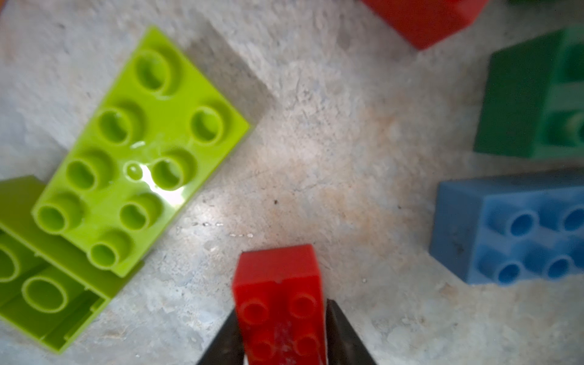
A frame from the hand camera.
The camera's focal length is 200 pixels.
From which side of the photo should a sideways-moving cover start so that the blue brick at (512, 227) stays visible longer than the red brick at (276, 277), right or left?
Left.
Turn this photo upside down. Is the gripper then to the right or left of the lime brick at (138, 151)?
Left.
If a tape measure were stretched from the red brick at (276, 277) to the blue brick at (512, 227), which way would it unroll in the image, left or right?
Right.
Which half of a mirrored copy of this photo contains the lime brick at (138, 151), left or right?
Right.
